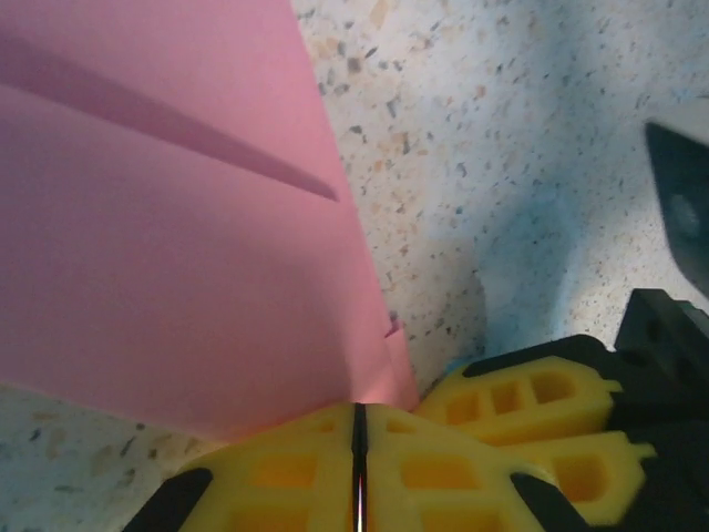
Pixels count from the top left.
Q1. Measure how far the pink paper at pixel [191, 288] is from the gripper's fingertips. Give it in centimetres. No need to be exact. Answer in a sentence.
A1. Measured at the fingertips, my distance to the pink paper at pixel [191, 288] is 5 cm.

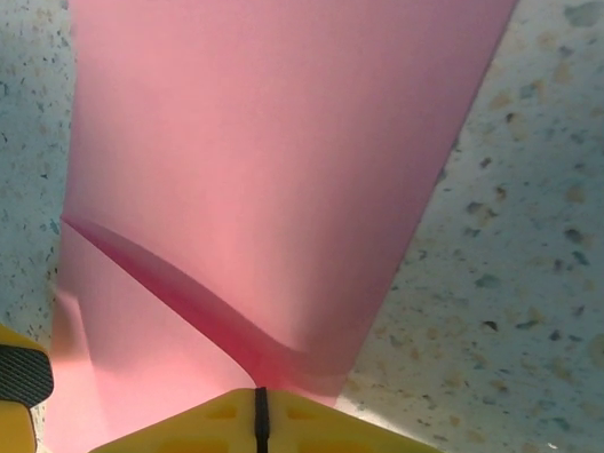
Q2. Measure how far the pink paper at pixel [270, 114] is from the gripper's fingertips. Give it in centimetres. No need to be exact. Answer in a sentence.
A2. Measured at the fingertips, my distance to the pink paper at pixel [270, 114] is 6 cm.

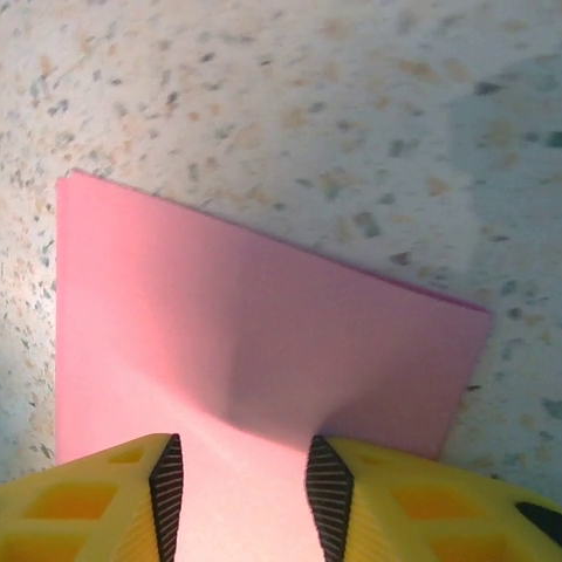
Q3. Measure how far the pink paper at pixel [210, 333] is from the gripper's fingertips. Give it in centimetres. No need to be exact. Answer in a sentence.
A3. Measured at the fingertips, my distance to the pink paper at pixel [210, 333] is 3 cm.

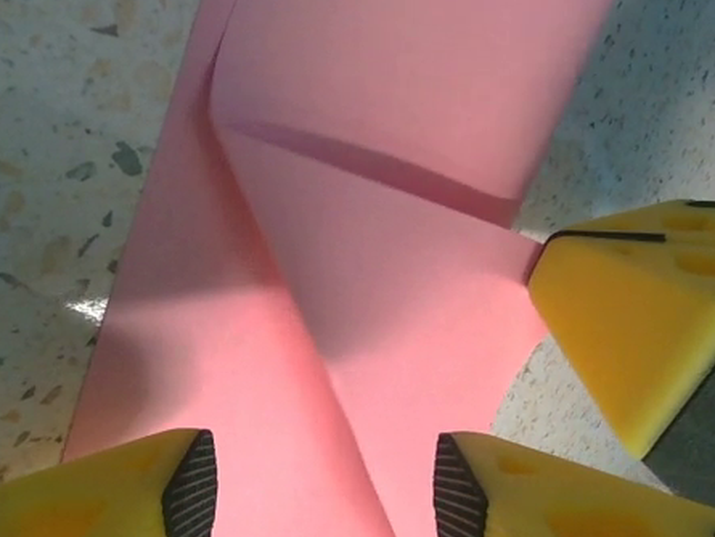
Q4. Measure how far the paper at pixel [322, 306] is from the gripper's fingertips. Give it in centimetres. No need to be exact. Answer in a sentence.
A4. Measured at the fingertips, my distance to the paper at pixel [322, 306] is 3 cm.

